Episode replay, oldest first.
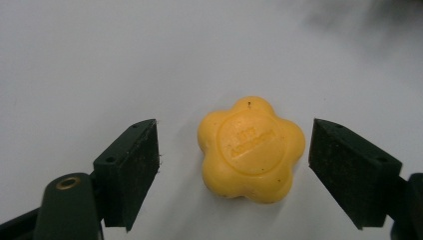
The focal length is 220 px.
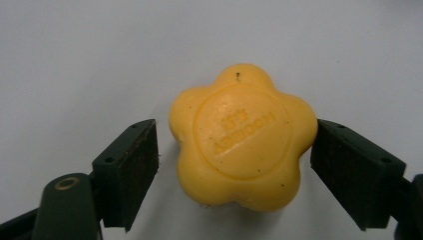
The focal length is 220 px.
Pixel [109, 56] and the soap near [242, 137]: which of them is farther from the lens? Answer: Pixel [109, 56].
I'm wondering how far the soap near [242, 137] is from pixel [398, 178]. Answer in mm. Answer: Approx. 48 millimetres.
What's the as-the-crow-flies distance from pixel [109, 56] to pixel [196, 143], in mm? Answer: Approx. 96 millimetres.
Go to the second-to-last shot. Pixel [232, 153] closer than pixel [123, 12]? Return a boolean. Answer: True
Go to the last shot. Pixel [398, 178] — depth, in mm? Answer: Approx. 62 millimetres.
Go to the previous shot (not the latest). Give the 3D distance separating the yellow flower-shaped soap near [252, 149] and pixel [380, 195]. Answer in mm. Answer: Approx. 61 millimetres.
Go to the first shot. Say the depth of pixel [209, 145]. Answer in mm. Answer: Approx. 122 millimetres.
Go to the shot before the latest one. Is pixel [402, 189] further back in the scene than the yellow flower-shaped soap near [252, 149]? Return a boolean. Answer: False
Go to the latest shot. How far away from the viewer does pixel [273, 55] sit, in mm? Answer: Approx. 132 millimetres.
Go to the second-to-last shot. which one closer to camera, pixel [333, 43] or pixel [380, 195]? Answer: Pixel [380, 195].
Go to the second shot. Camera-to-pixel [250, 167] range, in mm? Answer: Approx. 81 millimetres.
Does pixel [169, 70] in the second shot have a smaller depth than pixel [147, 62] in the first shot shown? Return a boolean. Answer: True
